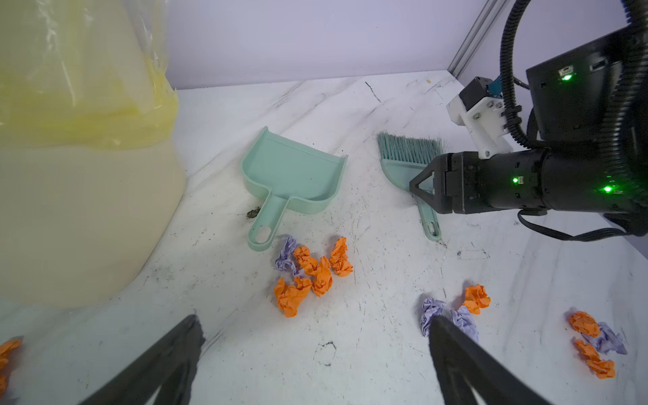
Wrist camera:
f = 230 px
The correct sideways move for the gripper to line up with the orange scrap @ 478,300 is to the right.
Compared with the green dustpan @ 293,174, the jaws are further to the right in the image.
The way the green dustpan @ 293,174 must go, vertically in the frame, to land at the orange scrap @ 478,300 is down.
